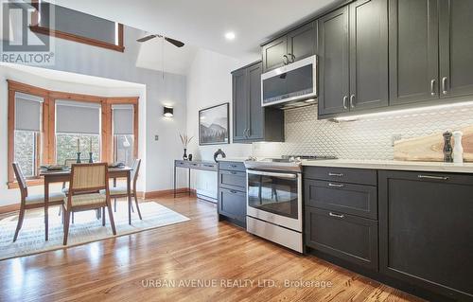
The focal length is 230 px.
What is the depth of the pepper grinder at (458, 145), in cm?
171.5
